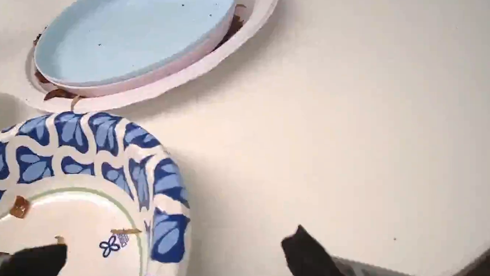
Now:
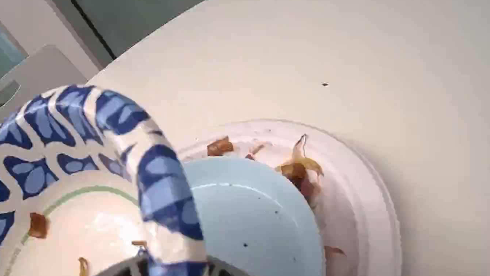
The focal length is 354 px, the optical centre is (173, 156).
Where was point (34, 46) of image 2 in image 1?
out of view
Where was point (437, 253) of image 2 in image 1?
[300, 3]
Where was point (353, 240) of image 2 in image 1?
out of view
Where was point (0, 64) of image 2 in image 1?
out of view
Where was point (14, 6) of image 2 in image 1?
out of view
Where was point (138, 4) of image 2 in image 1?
out of view
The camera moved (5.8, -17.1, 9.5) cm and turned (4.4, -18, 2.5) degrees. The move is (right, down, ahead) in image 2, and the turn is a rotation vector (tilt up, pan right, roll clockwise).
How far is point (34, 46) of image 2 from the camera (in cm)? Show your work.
Match in image 1: out of view, so can't triangulate
Depth ~ 150.6 cm
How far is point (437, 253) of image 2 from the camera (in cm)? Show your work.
Match in image 1: (300, 3)
Lens distortion: too large to triangulate
Depth ~ 16.8 cm
